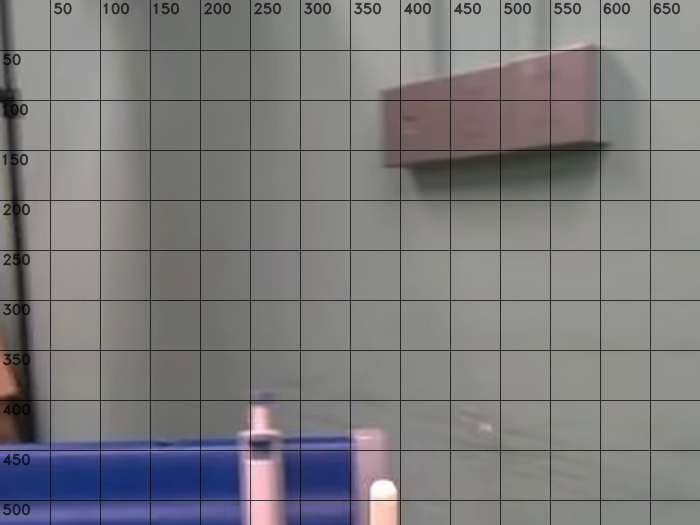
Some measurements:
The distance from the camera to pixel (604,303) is 0.8m.
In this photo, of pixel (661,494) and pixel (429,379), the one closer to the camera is pixel (661,494).
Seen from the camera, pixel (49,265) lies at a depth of 1.7m.
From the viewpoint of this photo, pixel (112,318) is 1.5m away.
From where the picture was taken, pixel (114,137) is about 1.5m away.
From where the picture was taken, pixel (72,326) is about 1.7m away.
